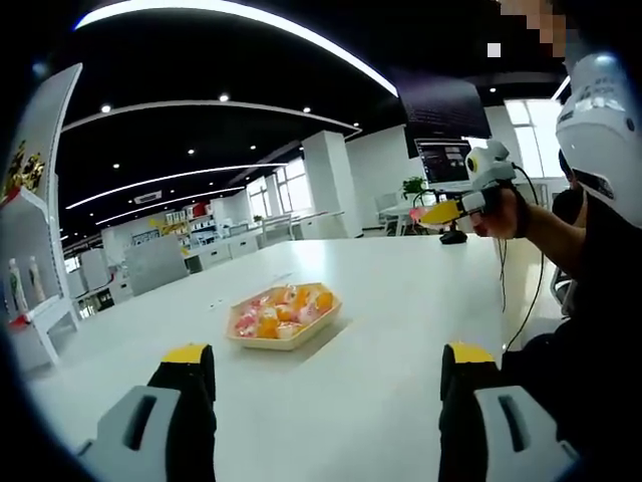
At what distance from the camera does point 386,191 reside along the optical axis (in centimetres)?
489.3

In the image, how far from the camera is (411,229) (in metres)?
2.362

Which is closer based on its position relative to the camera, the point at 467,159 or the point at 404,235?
the point at 467,159

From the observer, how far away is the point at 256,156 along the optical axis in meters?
5.025

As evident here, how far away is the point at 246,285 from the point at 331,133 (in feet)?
14.694

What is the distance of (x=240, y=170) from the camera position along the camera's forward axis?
5159 millimetres

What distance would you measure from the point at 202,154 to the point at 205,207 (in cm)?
192.4

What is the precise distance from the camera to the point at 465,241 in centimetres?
57.3

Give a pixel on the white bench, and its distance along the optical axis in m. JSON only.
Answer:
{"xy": [401, 301], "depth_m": 0.351}

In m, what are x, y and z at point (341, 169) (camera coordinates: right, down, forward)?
(0.295, -1.626, 4.359)

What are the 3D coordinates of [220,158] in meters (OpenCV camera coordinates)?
(-2.637, -2.125, 4.411)

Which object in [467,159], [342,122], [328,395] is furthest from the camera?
[342,122]

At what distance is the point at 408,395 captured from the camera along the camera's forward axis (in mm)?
161

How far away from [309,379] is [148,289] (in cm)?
143.2

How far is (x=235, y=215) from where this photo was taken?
547.0cm

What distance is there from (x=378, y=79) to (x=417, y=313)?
3118mm

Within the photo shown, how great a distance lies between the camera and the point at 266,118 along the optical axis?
132.60 inches

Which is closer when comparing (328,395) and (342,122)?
(328,395)
